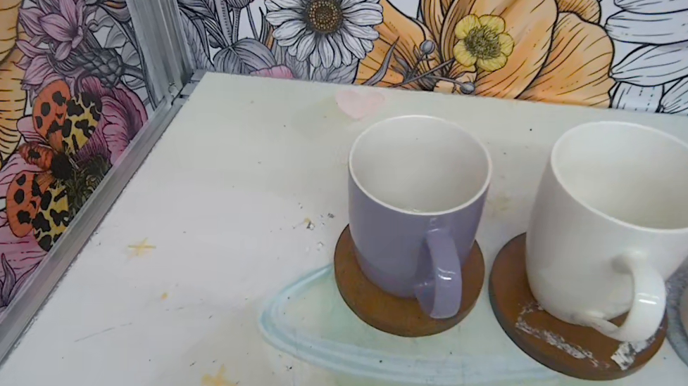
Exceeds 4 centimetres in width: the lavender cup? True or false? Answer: True.
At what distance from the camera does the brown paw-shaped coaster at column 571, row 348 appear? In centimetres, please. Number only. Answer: 29.7
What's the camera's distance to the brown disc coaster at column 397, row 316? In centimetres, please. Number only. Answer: 32.1
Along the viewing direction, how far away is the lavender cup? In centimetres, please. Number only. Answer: 33.9
